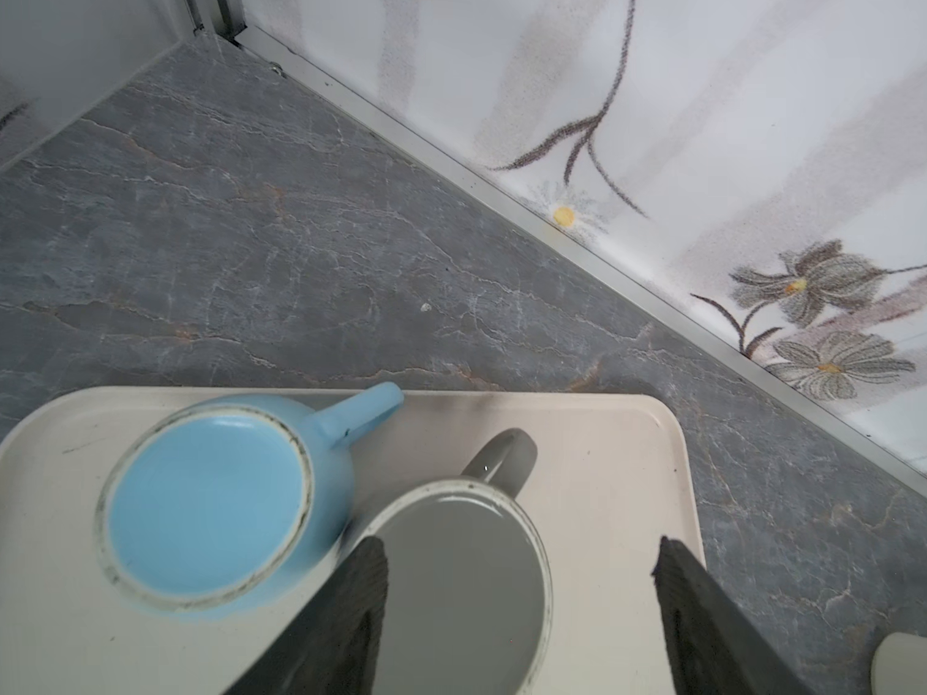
Prompt: Distance, please: fingertips to the blue mug seen at x=223, y=505.
Response: Roughly 10.2 cm.

Prompt: Estimate the straight-line distance from the gripper tips to the handle seen at x=359, y=413.
Response: Roughly 11.2 cm.

